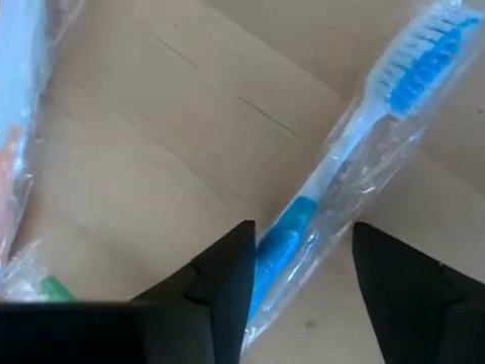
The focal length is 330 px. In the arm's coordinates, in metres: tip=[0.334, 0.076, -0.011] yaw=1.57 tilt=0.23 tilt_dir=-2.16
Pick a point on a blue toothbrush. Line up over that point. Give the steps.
Blue toothbrush: at (360, 163)
Spot straight below the gripper: (309, 235)
Offset right in the image ≈ 0.015 m
Offset up in the image ≈ 0.024 m
Image right, in the arm's axes = (cos(yaw), sin(yaw)) = (cos(1.57), sin(1.57)) = (0.001, 1.000)
Image up, in the arm's axes = (-sin(yaw), cos(yaw)) = (-1.000, 0.001)
Move = offset right × image right + offset up × image up = 0.015 × (0.001, 1.000) + 0.024 × (-1.000, 0.001) = (-0.024, 0.015) m
New position = tip + move = (0.334, 0.076) + (-0.024, 0.015) = (0.310, 0.091) m
Length of the move = √((-0.024)² + 0.015²) = 0.028 m
Lined up to begin with (within 0.02 m)? 0.028 ≥ 0.02, so no
